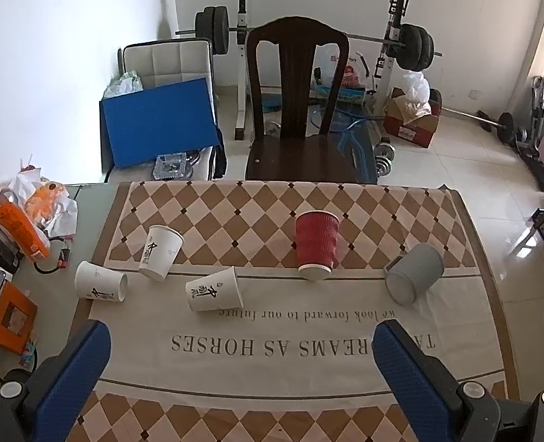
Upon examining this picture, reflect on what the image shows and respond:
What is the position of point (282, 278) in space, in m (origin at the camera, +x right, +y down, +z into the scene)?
(0.021, 0.111, 0.608)

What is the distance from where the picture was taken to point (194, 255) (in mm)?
629

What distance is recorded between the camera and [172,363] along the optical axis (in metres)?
0.488

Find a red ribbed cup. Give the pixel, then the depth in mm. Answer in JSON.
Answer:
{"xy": [317, 245], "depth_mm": 585}

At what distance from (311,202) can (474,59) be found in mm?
2524

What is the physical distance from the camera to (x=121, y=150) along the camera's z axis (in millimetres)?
1154

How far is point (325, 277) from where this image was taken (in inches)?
23.37

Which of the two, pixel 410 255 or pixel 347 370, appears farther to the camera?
pixel 410 255

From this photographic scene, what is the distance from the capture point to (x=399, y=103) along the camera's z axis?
2039mm

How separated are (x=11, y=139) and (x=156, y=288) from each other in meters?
0.537

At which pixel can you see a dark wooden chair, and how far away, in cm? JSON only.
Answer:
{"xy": [298, 104], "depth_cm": 132.7}

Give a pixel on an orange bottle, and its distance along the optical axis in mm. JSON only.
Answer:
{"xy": [16, 219], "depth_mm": 482}

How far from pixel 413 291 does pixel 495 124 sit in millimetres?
2802

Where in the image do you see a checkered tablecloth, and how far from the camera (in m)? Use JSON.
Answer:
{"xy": [238, 438], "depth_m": 0.416}

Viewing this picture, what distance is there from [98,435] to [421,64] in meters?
2.309

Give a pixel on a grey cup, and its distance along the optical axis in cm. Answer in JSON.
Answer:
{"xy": [415, 274], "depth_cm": 53.6}

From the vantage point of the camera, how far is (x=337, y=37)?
44.81 inches

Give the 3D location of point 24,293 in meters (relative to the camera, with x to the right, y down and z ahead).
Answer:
(-0.537, 0.157, 0.533)

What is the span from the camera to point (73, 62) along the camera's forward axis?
80.8 centimetres

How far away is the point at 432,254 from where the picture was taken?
55.9 cm

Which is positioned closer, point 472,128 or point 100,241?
point 100,241
